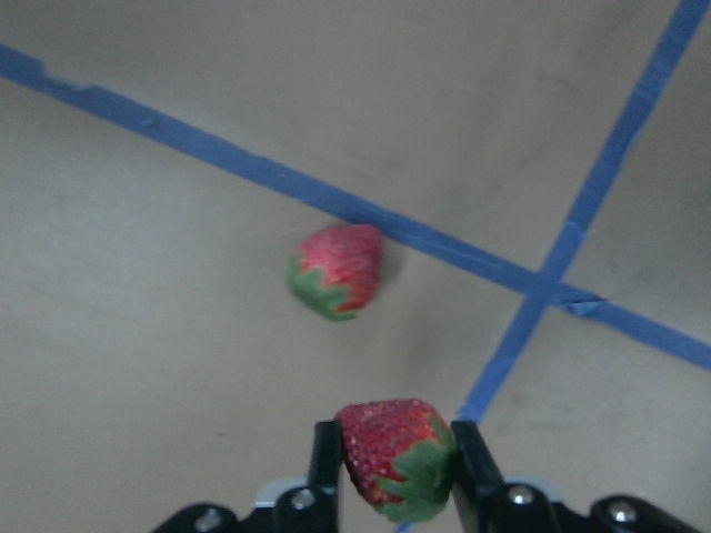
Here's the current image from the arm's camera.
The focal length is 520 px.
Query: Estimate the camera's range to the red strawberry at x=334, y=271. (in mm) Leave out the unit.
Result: 161
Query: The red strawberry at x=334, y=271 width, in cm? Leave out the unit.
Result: 3.0
